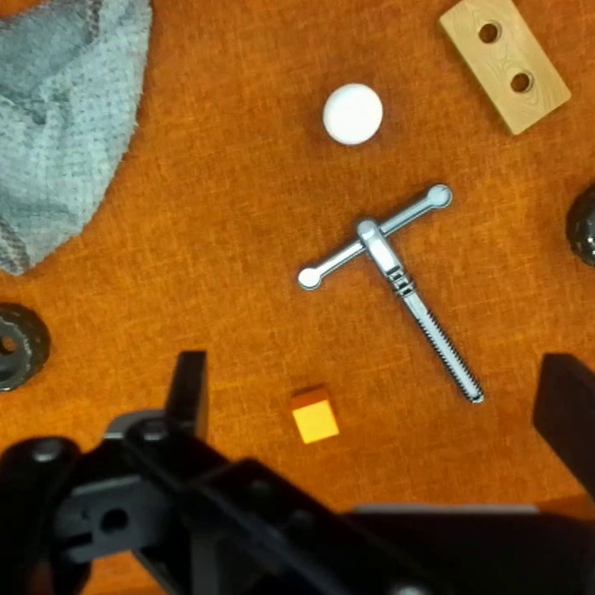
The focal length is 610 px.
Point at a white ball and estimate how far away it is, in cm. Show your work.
Pixel: (353, 114)
Endpoints: (330, 136), (375, 91)
Size in pixels = √((375 - 330)² + (136 - 91)²) = 64 px
True size ≈ 3.6 cm
Depth = focal length · true size / size in pixels = 610 · 3.6 / 64 = 34.3 cm
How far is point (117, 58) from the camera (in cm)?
36.2
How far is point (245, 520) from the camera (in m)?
0.085
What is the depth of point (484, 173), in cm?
38.1
